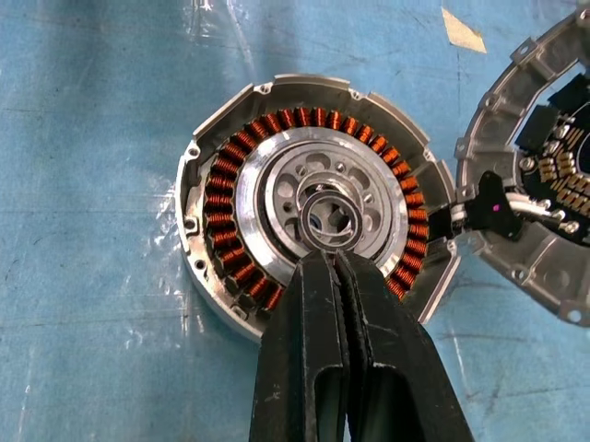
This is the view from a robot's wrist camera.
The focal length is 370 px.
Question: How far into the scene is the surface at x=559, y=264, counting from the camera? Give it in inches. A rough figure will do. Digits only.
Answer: 4

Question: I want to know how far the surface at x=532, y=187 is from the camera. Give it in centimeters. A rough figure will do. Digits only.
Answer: 10

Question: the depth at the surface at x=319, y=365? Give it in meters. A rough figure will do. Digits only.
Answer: 0.06

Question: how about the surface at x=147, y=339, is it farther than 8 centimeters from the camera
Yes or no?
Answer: yes

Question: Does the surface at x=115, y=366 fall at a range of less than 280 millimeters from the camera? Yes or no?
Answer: yes

